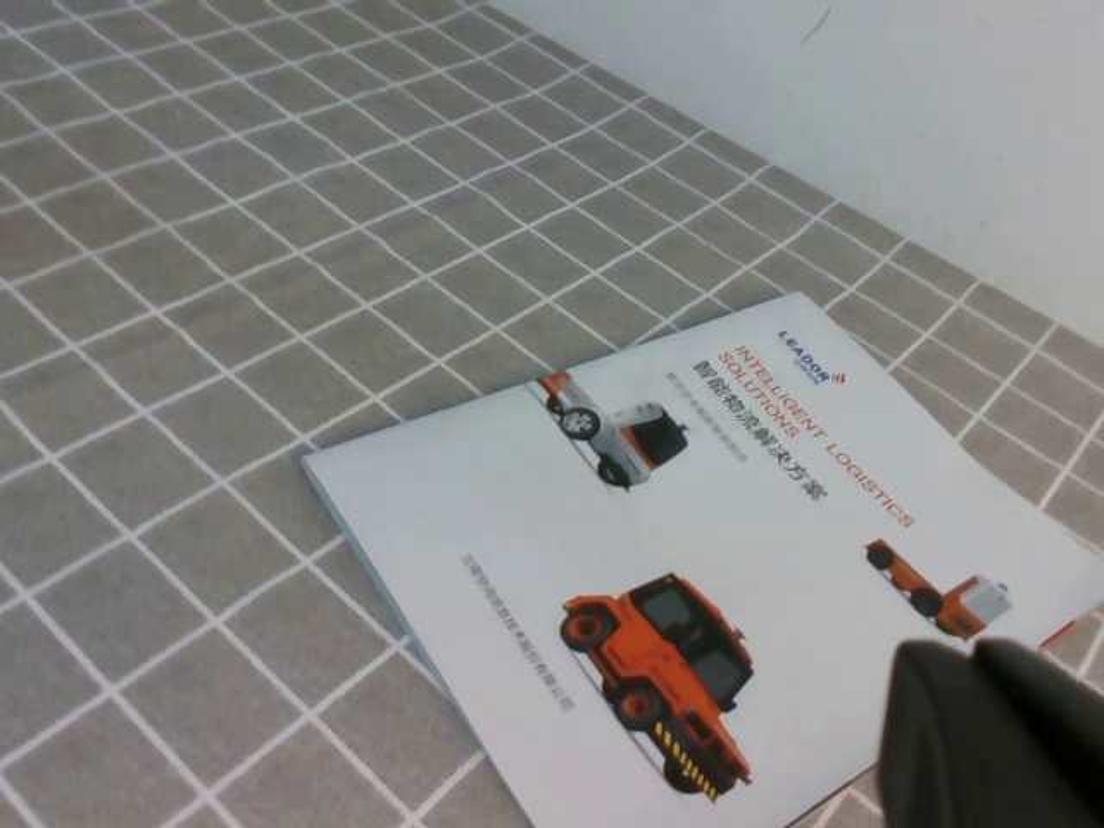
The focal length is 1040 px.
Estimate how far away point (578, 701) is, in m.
0.361
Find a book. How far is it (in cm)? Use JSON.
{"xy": [692, 554], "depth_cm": 42.2}
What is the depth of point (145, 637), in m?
0.343
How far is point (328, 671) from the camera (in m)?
0.350
